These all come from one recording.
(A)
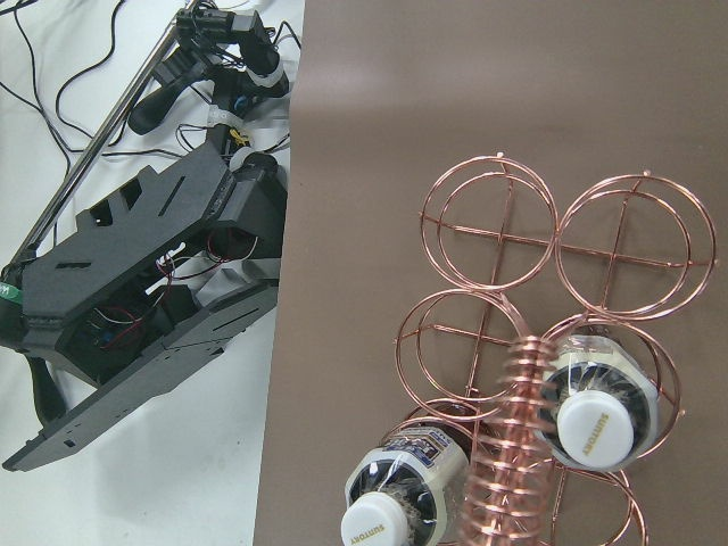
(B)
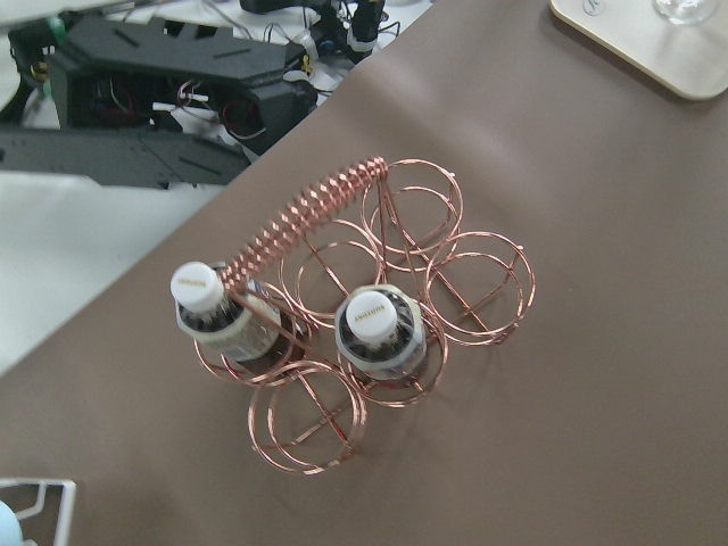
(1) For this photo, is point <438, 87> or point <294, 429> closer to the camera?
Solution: point <294, 429>
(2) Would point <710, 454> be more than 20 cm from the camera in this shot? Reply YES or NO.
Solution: YES
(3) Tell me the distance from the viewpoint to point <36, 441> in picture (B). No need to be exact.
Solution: about 55 cm
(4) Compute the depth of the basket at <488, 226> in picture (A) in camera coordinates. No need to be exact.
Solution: about 45 cm
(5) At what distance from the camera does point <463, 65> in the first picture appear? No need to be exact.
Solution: about 46 cm
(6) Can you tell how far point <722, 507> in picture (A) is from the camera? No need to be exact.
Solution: about 40 cm
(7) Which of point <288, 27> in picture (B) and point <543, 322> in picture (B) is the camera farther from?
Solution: point <288, 27> in picture (B)
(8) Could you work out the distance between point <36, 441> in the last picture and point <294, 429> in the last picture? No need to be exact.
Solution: about 28 cm
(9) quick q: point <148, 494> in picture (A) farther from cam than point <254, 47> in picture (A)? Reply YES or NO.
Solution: YES
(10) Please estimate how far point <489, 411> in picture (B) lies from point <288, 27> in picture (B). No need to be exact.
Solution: about 61 cm
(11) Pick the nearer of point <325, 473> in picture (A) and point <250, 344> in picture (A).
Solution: point <325, 473> in picture (A)
